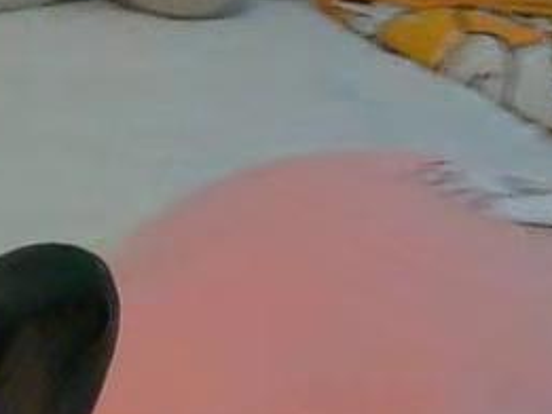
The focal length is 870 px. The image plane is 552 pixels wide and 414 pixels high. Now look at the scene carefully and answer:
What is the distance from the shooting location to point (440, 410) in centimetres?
21.2

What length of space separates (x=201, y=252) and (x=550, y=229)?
5.19 inches

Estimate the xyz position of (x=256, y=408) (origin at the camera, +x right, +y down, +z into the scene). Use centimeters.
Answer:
(-0.5, 4.8, 20.4)

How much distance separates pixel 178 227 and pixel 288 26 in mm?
756

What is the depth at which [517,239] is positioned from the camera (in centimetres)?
30.0

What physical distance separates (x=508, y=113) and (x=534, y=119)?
3.0cm

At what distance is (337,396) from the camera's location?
21.0cm

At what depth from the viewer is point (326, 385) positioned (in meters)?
0.212

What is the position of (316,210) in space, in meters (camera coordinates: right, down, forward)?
(0.014, 0.002, 0.304)

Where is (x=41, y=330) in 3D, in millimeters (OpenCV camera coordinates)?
(-22, 12, 80)

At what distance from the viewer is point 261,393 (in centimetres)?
20.8

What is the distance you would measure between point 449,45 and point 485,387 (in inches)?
29.43

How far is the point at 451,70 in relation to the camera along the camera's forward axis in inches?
35.72

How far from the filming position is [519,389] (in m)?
0.226

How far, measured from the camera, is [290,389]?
210 mm

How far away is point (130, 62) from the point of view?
857 millimetres

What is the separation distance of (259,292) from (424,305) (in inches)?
1.87
